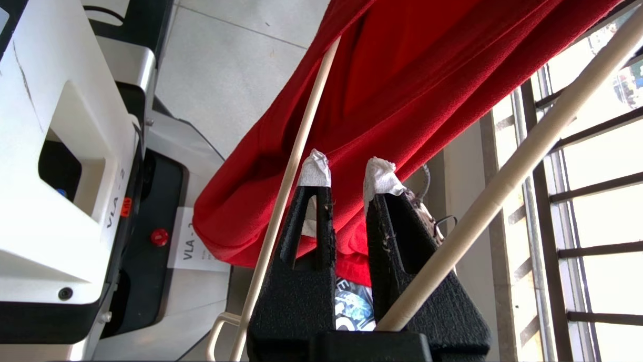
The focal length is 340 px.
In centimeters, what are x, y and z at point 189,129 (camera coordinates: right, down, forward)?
(-25.1, -9.9, 64.1)

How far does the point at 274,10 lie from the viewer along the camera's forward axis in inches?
44.27

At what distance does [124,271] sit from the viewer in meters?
0.527

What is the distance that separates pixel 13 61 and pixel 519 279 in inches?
35.63

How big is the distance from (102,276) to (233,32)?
901 millimetres

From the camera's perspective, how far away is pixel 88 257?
0.279 metres

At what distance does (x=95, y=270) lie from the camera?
0.308 meters

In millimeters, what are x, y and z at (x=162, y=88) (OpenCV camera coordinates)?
(-425, -247, 902)

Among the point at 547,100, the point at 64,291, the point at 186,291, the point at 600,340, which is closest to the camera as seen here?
the point at 64,291

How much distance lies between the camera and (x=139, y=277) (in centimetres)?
52.9

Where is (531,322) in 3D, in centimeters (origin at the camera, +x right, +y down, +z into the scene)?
(46.5, 31.2, 75.1)

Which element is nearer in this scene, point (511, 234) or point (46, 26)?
point (46, 26)

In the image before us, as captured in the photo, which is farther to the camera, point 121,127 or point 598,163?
point 598,163

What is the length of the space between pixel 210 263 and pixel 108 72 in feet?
1.258

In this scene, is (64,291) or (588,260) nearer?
(64,291)

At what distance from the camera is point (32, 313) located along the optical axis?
29.4 centimetres

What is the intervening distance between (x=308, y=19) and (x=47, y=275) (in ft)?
3.664

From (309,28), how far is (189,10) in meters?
0.384

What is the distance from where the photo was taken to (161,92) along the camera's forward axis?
35.33 inches

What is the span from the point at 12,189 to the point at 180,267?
42.4 centimetres

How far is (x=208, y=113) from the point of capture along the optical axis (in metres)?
0.925

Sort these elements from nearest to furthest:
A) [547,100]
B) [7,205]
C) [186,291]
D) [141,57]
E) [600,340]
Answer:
[7,205]
[141,57]
[186,291]
[600,340]
[547,100]

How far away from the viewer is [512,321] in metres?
0.736
